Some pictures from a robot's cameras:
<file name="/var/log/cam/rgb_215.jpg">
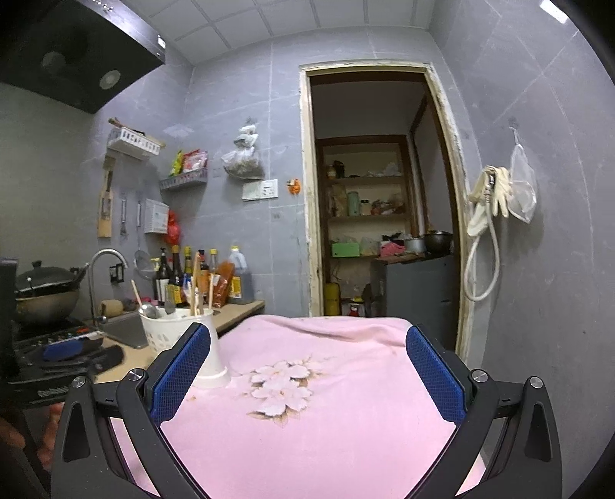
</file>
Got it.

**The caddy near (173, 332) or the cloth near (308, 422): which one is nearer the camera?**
The cloth

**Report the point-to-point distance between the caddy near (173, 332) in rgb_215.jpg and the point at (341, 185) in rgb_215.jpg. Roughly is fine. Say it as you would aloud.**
Eighty-seven inches

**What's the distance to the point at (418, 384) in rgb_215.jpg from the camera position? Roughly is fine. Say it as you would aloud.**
Twelve inches

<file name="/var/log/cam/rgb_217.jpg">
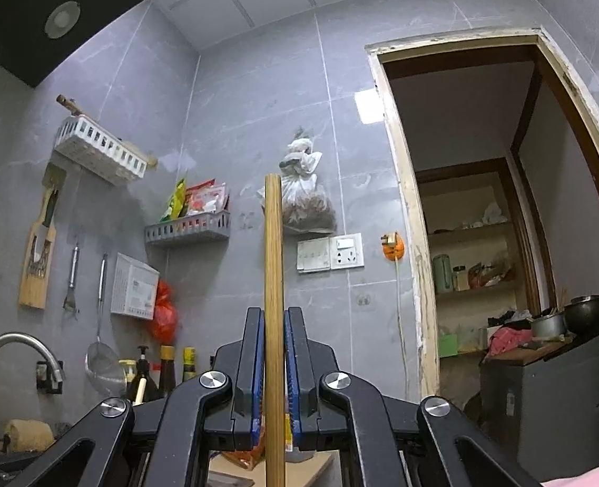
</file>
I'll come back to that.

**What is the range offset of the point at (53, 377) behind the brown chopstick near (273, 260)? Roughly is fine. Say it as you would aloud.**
Nine inches

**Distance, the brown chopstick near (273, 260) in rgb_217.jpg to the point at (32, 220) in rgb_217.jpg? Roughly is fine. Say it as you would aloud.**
Twenty-nine inches

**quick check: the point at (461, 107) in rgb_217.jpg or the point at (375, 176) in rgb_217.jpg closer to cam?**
The point at (375, 176) in rgb_217.jpg

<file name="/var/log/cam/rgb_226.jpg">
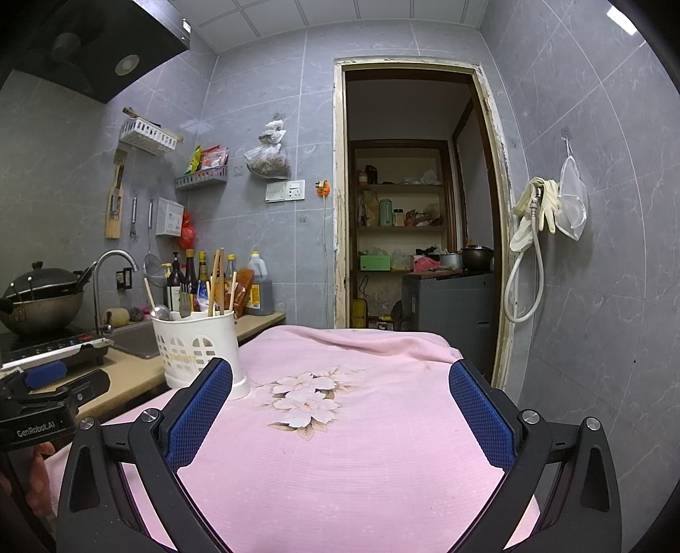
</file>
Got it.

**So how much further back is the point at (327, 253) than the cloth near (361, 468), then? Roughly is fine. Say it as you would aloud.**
Thirty-two inches

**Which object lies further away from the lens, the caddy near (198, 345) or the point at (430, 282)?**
The point at (430, 282)

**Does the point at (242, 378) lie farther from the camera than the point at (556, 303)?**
No

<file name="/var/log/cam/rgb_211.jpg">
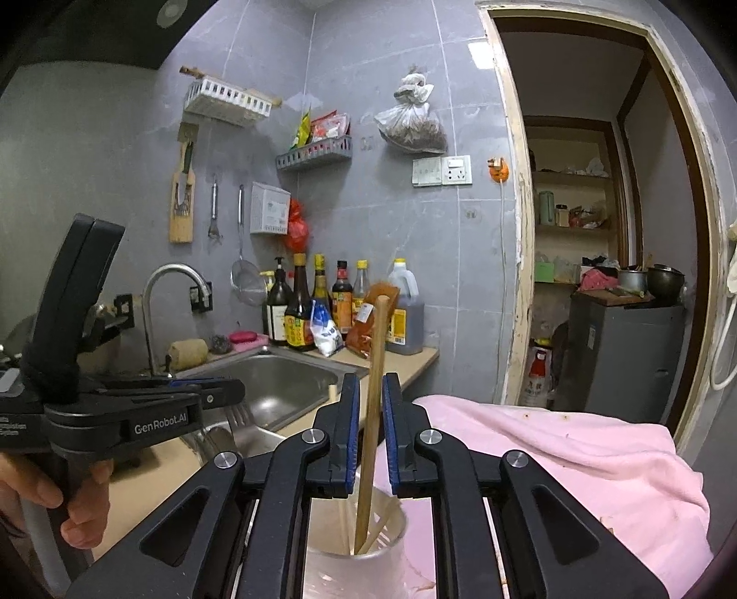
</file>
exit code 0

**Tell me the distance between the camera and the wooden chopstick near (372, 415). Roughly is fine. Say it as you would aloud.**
Four inches

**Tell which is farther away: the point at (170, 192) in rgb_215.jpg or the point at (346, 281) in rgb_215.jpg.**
The point at (346, 281) in rgb_215.jpg

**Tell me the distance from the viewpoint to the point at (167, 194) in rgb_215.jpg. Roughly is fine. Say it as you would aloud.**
Forty-three inches

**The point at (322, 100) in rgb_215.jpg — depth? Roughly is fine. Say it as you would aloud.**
Sixty-seven inches

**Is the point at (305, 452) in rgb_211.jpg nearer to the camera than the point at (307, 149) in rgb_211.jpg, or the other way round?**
The point at (305, 452) in rgb_211.jpg

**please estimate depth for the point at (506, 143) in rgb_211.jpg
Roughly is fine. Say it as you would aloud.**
Twenty-four inches

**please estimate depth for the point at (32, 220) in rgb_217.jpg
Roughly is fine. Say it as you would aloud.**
Twenty-two inches

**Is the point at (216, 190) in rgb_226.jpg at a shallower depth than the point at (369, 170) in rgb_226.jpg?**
Yes

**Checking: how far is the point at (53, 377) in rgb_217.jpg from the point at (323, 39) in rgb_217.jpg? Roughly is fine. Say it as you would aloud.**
Fifty-two inches

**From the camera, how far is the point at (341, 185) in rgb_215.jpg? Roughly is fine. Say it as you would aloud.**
Ninety inches

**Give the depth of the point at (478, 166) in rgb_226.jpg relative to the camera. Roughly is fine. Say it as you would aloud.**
Fifty-eight inches

